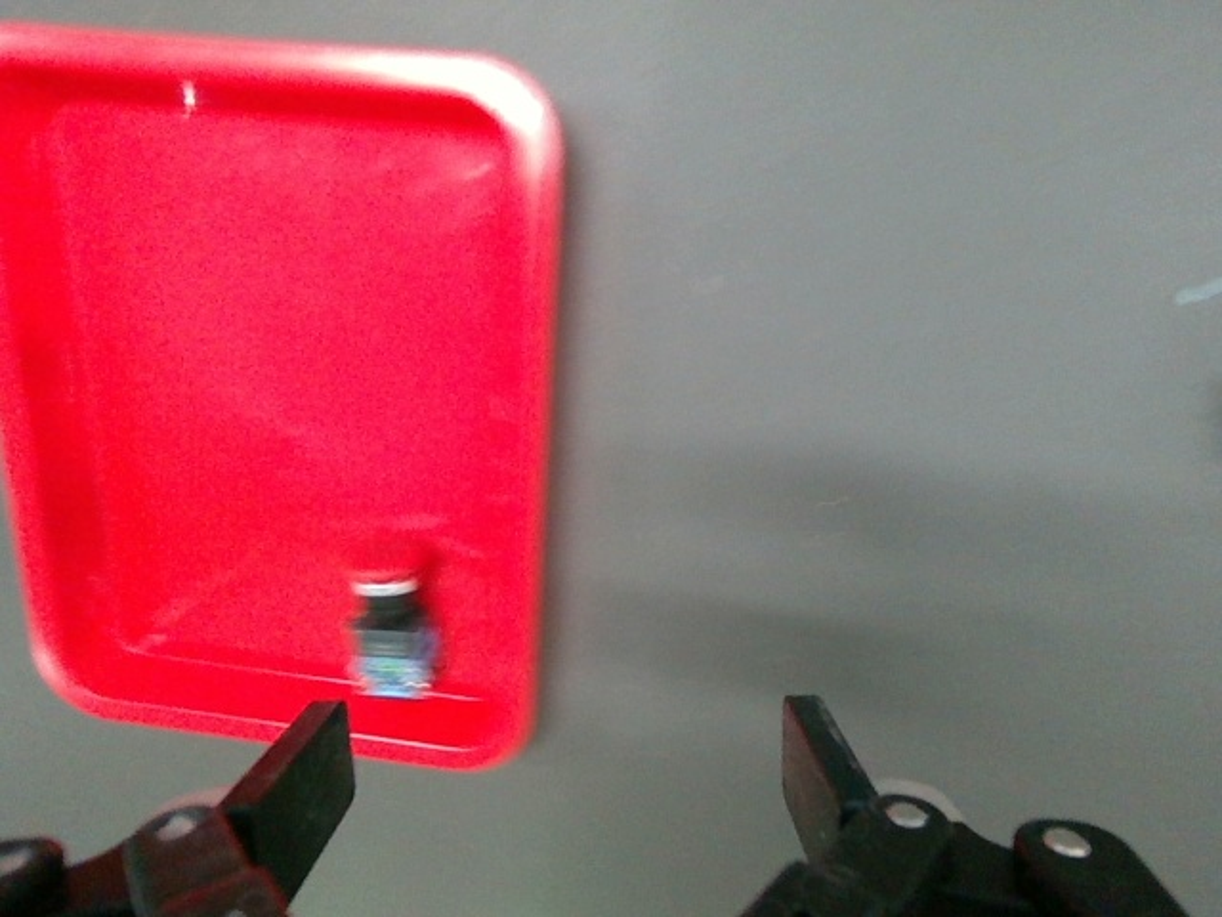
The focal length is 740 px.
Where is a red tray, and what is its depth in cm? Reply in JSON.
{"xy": [277, 253], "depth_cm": 34.1}
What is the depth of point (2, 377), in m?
0.346
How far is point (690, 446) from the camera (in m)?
0.347
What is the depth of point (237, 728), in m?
0.387
